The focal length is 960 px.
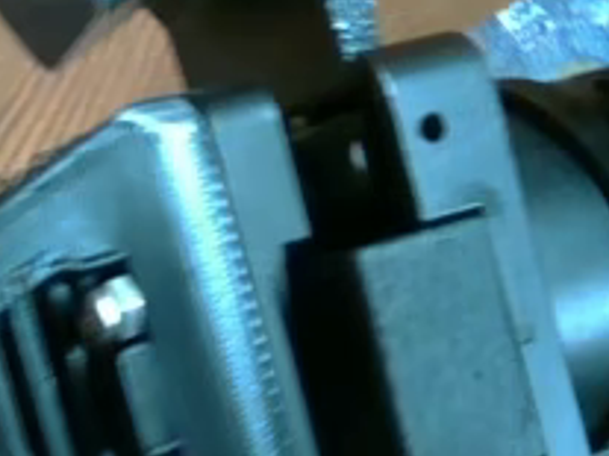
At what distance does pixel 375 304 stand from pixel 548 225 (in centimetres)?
4.8

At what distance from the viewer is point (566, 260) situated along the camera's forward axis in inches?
5.39

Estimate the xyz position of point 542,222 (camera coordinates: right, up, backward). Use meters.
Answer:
(0.030, 0.000, -0.137)

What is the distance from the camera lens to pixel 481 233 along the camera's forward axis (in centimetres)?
10.3

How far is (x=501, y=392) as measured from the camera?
0.333 ft

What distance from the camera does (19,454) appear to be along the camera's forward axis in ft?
0.34

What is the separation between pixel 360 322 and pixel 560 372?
0.02 meters

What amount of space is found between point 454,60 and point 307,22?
3.1cm

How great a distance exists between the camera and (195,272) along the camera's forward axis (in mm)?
100

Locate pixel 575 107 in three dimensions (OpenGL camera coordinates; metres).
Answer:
(0.037, 0.017, -0.150)

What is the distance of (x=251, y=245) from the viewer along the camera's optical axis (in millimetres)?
103

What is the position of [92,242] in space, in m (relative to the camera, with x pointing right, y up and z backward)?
(-0.023, -0.001, -0.101)

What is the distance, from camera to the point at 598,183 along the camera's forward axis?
143 mm

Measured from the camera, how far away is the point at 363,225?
0.11m

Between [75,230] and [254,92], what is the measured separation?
24mm

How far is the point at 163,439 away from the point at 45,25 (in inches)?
2.84

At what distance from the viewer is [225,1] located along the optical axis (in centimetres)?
14.4

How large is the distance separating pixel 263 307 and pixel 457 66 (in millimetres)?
31
